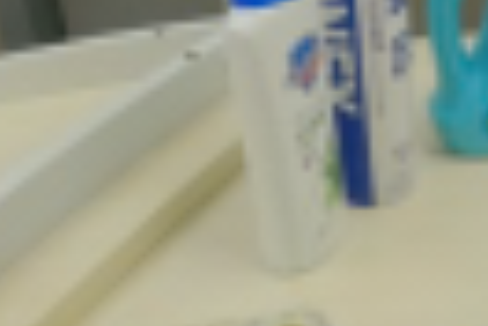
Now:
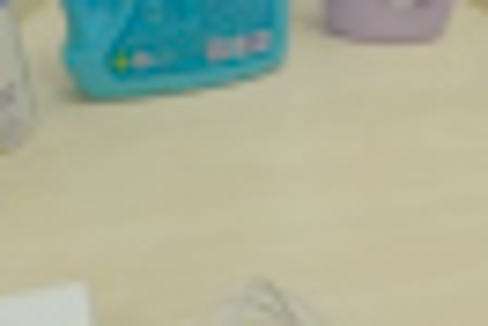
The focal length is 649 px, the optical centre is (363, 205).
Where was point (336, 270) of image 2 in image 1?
out of view
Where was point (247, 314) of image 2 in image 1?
out of view
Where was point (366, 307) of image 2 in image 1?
out of view
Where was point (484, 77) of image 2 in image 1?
out of view
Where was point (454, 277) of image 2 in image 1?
out of view
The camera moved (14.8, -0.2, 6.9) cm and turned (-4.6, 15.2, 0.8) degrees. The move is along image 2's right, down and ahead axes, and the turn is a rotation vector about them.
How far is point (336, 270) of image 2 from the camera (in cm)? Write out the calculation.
In image 1: out of view, so can't triangulate
Depth by eye ≈ 35.9 cm
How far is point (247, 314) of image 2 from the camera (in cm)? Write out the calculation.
In image 1: out of view, so can't triangulate
Depth by eye ≈ 32.9 cm
